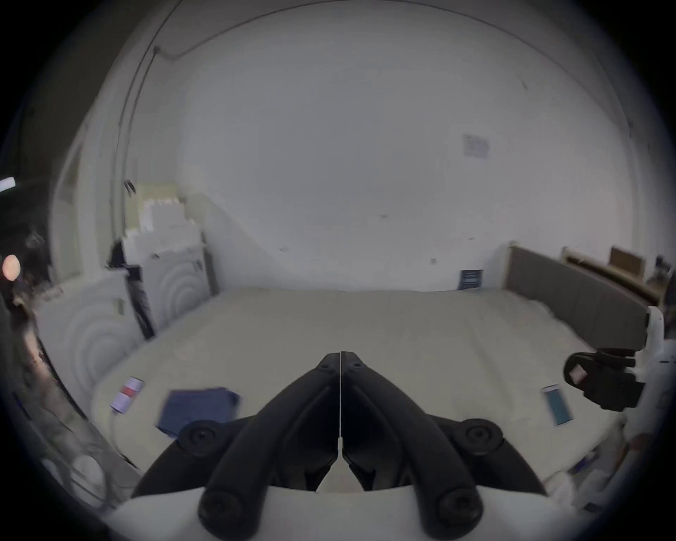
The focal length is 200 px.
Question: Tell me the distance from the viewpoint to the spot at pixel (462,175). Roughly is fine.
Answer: roughly 104 centimetres

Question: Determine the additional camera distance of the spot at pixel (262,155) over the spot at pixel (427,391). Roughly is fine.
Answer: roughly 67 centimetres

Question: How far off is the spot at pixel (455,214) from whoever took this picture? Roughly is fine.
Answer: roughly 111 centimetres

